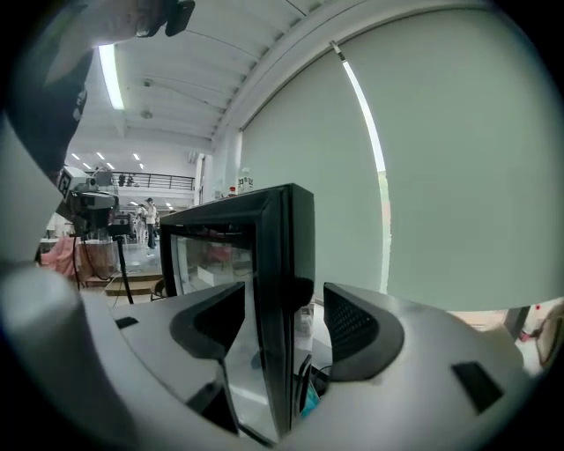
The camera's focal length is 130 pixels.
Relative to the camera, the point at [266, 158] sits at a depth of 1337 mm.
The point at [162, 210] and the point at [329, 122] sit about 7581 mm from each other.
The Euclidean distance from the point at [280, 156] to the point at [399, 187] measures 978 mm.
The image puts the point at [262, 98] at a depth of 1327 mm.
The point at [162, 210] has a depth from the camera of 5139 mm.
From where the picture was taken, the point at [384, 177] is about 554 mm away.
